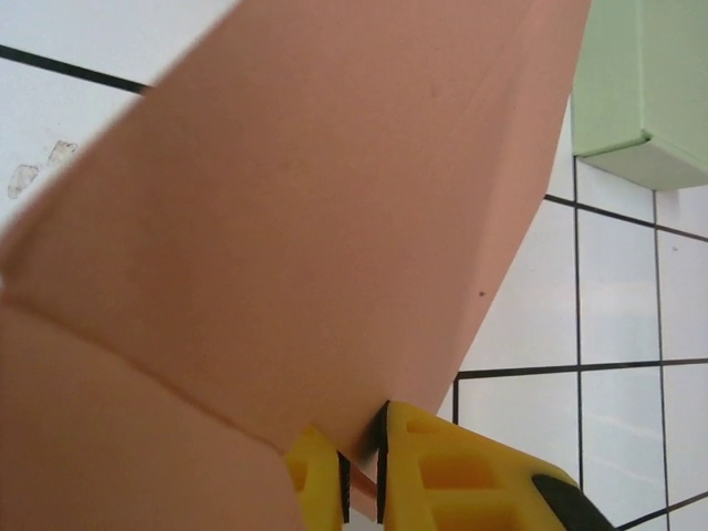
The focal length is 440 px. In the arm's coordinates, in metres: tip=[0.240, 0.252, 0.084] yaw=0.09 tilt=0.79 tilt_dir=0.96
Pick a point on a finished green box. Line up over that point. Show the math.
Finished green box: at (639, 89)
Going straight down, the gripper lands at: (247, 388)
Gap right in the image: about 0.208 m
Gap up in the image: about 0.149 m
Image right, in the arm's axes = (cos(yaw), sin(yaw)) = (cos(0.09), sin(0.09)) = (0.996, 0.090)
Image up, in the arm's axes = (-sin(yaw), cos(yaw)) = (-0.090, 0.996)
Move = gap right * image right + gap up * image up = 0.208 * (0.996, 0.090) + 0.149 * (-0.090, 0.996) = (0.194, 0.167) m
Target = tip + move = (0.240, 0.252) + (0.194, 0.167) = (0.434, 0.419) m
Length of the move = sqrt(0.194^2 + 0.167^2) = 0.256 m
Lined up before moving (within 0.02 m)? 0.256 >= 0.02, so no
